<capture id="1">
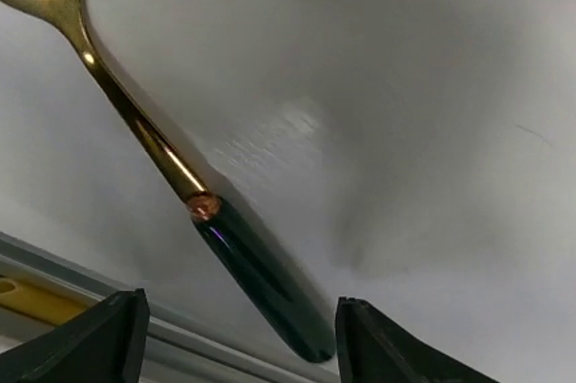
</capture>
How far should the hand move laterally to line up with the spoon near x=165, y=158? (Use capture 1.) 0.6 inches to the left, more or less.
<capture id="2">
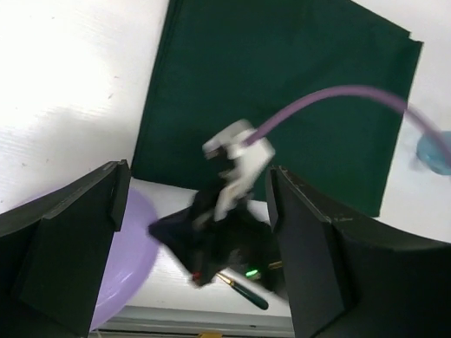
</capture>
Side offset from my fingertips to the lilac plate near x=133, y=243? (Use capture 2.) 3.7 inches to the left.
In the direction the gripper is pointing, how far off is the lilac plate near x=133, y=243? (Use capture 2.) It's 3.4 inches.
